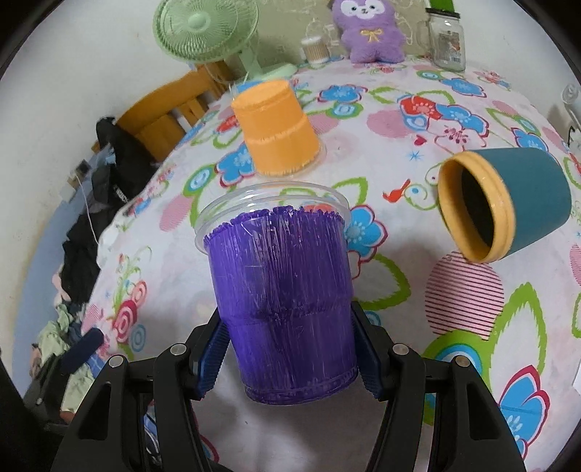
From the image, the width of the purple plastic cup is estimated at 55 millimetres.
The purple plastic cup has a depth from the camera of 75 millimetres.
